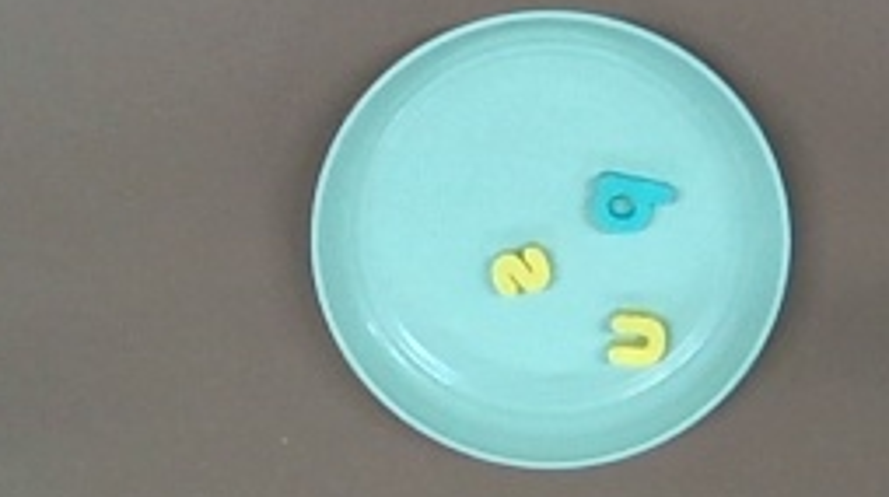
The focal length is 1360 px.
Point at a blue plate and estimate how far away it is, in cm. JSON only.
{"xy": [568, 134], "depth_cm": 57.2}
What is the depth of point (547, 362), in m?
0.595
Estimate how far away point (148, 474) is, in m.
0.621
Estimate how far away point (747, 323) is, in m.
0.573
